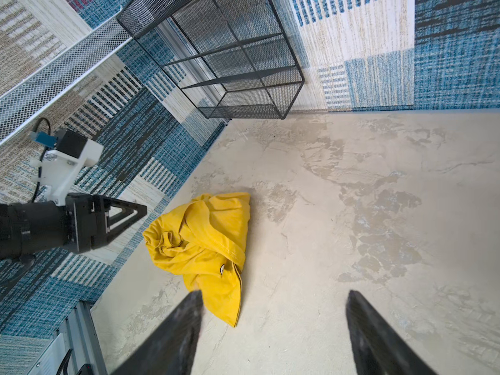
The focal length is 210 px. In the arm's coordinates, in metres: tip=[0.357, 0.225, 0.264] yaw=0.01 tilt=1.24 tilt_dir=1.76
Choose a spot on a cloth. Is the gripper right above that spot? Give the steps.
Cloth: at (205, 240)
Going straight down, the gripper lands at: (363, 355)
Gap right in the picture ~ -0.226 m
Gap up in the picture ~ 0.166 m
Picture right, in the arm's axes = (cos(yaw), sin(yaw)) = (cos(0.01), sin(0.01)) = (1.000, 0.010)
Picture up, in the arm's axes = (-sin(yaw), cos(yaw)) = (-0.010, 1.000)
Move = gap right * picture right + gap up * picture up = -0.226 * (1.000, 0.010) + 0.166 * (-0.010, 1.000) = (-0.228, 0.164) m
New position = tip + move = (0.357, 0.225) + (-0.228, 0.164) = (0.129, 0.389) m
Distance to move = sqrt((-0.228)**2 + 0.164**2) = 0.281 m
Lined up (within 0.02 m)? 0.281 >= 0.02, so no
